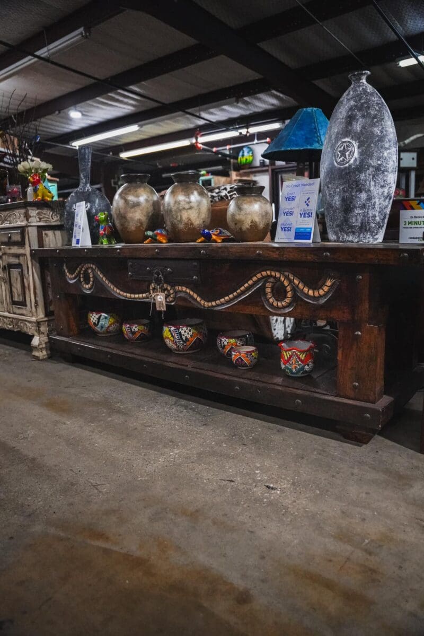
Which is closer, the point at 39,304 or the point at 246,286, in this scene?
the point at 246,286

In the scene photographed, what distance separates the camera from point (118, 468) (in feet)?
4.97

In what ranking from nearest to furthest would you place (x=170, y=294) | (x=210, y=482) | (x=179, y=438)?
(x=210, y=482), (x=179, y=438), (x=170, y=294)

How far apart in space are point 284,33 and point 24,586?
16.4 feet

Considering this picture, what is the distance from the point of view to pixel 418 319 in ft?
6.50

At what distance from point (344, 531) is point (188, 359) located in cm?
112

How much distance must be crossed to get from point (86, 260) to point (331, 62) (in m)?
4.66

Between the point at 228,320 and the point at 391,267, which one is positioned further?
the point at 228,320

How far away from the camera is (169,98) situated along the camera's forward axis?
22.9 ft

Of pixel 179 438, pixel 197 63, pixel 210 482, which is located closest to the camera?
pixel 210 482

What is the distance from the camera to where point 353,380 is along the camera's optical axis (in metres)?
1.58

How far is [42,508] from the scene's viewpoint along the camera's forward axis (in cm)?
130

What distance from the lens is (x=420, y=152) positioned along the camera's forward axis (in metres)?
7.23

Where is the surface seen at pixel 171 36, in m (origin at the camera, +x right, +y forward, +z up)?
(-0.43, 4.80, 2.97)

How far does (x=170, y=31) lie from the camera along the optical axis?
183 inches

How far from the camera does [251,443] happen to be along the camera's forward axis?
1660mm

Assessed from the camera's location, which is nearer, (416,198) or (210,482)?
(210,482)

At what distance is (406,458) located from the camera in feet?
4.97

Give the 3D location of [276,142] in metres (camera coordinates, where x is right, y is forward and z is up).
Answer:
(0.36, 2.48, 0.96)

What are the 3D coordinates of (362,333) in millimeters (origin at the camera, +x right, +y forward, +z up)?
(507, 1529, -54)

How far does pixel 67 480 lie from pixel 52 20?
468 cm

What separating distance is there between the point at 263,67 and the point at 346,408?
4.68 metres

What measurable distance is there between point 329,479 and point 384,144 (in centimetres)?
116
